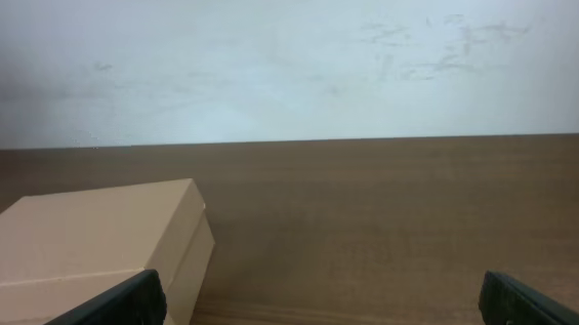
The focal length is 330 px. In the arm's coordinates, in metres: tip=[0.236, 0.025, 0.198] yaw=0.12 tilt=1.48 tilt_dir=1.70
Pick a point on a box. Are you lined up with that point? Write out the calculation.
Box: pixel (83, 238)
Going straight down, the gripper lands: below the image
Error right in the image ≈ -0.230 m
Error up in the image ≈ 0.158 m
Image right, in the arm's axes = (cos(yaw), sin(yaw)) = (cos(0.12), sin(0.12)) = (0.993, 0.120)
Image up, in the arm's axes = (-sin(yaw), cos(yaw)) = (-0.120, 0.993)
Move = error right * image right + error up * image up = -0.230 * (0.993, 0.120) + 0.158 * (-0.120, 0.993) = (-0.247, 0.129) m
New position = tip + move = (0.236, 0.025) + (-0.247, 0.129) = (-0.011, 0.154) m
Length of the move = sqrt((-0.247)^2 + 0.129^2) = 0.279 m
Lined up (within 0.02 m)? 0.279 >= 0.02, so no
